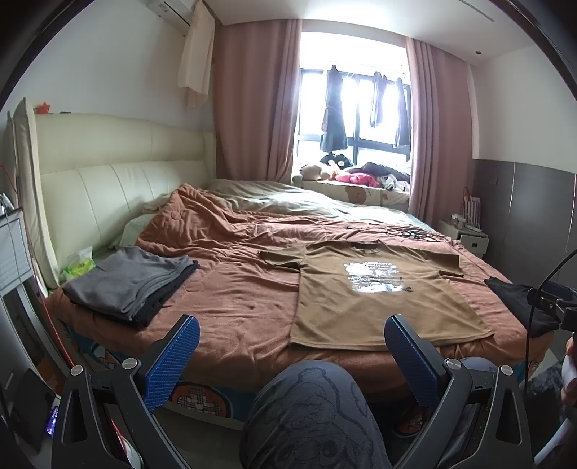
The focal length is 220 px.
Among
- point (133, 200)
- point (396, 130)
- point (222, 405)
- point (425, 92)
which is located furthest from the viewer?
point (396, 130)

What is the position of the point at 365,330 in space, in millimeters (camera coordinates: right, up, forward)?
(164, -172, 439)

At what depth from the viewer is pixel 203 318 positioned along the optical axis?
457 millimetres

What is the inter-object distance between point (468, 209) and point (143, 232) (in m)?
2.434

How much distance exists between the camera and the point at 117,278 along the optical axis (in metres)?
0.447

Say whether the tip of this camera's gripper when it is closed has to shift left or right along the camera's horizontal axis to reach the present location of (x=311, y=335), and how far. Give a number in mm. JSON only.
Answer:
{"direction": "right", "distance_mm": 43}

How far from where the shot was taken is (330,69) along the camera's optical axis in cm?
174.6

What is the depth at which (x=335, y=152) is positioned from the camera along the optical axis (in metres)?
2.346

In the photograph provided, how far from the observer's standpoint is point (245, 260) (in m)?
0.765

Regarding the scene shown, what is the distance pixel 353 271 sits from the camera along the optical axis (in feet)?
2.307

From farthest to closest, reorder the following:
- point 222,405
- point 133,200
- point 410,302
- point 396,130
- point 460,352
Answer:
point 396,130 > point 133,200 > point 410,302 > point 222,405 > point 460,352

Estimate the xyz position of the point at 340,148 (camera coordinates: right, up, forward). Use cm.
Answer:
(53.4, 105.8, 210.6)

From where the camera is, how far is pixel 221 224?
0.952 m

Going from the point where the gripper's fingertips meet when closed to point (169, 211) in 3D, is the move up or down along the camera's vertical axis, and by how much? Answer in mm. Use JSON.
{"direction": "up", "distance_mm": 202}

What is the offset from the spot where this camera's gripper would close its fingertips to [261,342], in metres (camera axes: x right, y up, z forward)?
(-0.054, -0.142, 0.269)

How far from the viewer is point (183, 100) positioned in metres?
1.199

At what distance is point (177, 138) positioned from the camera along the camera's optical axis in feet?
4.032

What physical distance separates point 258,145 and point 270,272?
1383 millimetres

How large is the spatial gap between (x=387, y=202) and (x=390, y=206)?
4.8 centimetres

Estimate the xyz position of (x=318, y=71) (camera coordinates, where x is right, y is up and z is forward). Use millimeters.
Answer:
(325, 2011, 1893)

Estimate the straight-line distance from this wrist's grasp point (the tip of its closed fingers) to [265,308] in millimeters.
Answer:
403

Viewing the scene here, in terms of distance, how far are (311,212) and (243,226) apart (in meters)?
0.463

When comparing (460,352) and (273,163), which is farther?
(273,163)

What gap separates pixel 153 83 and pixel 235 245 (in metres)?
1.138

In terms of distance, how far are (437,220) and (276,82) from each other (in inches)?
75.46

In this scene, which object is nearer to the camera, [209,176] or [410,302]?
[410,302]

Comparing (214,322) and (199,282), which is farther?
(199,282)
